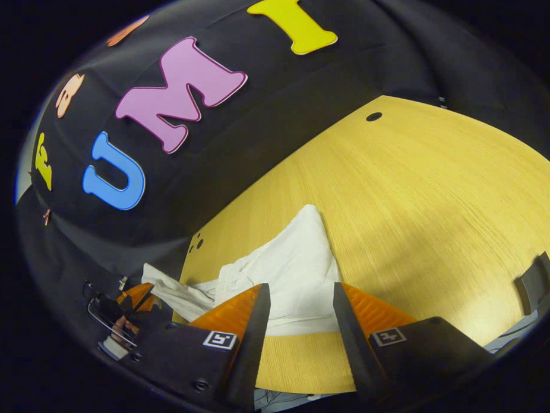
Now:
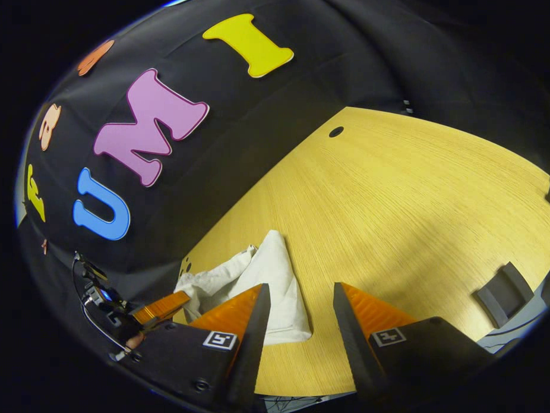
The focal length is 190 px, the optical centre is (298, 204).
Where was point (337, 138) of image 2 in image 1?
[375, 122]
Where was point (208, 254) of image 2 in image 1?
[224, 231]
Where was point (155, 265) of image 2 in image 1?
[164, 240]
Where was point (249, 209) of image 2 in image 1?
[275, 186]
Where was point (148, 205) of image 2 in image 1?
[166, 173]
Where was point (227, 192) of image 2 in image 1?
[253, 168]
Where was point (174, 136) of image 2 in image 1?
[206, 102]
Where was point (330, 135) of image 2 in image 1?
[367, 119]
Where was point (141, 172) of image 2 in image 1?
[164, 137]
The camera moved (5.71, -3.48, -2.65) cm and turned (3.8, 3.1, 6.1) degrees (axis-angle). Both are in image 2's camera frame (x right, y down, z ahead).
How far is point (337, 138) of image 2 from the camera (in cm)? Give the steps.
In image 1: (375, 122)
Lens distortion: too large to triangulate
Depth by eye ≈ 52.5 cm
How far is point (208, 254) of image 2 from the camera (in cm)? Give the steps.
In image 1: (224, 231)
Lens distortion: too large to triangulate
Depth by eye ≈ 67.0 cm
